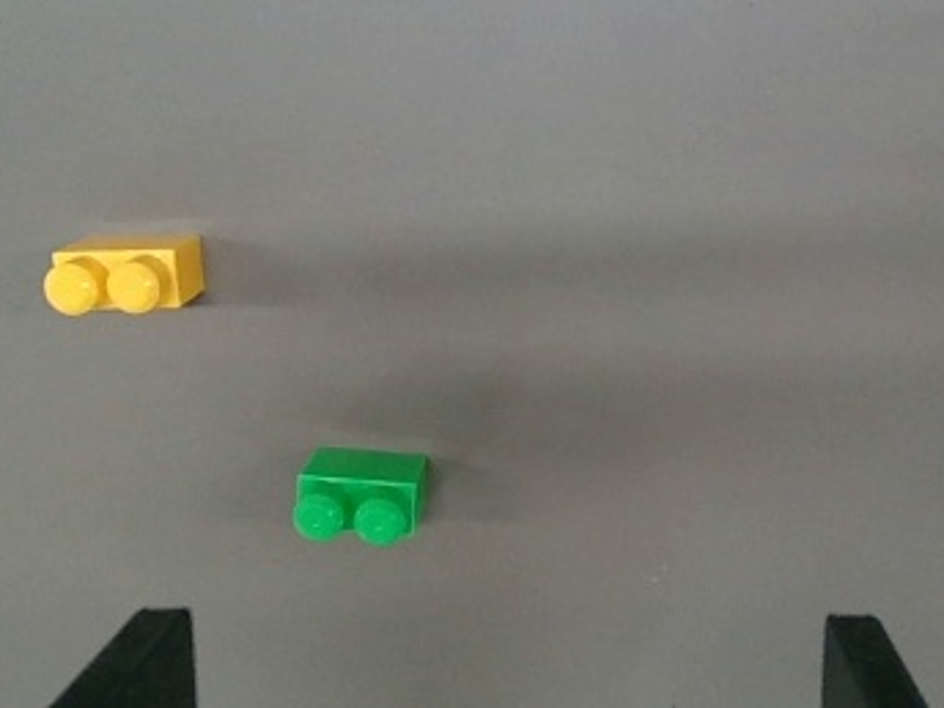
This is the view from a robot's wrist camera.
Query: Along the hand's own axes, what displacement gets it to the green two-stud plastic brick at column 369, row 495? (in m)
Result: 0.102 left, 0.108 down, 0.384 forward
